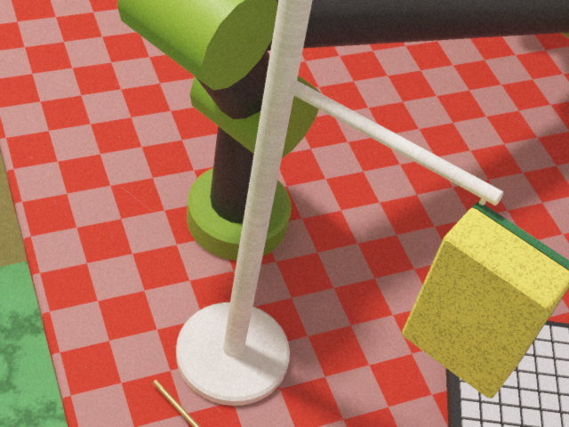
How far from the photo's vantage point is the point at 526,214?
1.05 m

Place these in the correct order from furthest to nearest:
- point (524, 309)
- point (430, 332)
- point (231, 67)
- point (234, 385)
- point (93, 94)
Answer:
point (93, 94) > point (234, 385) > point (231, 67) > point (430, 332) > point (524, 309)

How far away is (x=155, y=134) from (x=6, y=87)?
6.93 inches

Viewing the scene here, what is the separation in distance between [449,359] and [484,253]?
0.10 m

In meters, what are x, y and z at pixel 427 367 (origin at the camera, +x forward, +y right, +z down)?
(0.911, 0.136, 0.147)

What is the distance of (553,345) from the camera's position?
92.9cm

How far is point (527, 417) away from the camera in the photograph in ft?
2.86

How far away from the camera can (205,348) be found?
0.88m

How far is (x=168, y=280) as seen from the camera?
0.93 metres

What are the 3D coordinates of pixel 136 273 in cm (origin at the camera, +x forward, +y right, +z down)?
(93.4, -14.4, 5.8)

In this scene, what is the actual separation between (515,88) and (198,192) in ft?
1.47

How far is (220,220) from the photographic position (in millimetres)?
945

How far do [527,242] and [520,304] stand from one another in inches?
1.53

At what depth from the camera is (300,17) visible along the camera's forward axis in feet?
1.86

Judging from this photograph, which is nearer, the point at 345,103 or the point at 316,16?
the point at 316,16

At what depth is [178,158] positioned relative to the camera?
103.4cm

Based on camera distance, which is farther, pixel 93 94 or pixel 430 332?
pixel 93 94
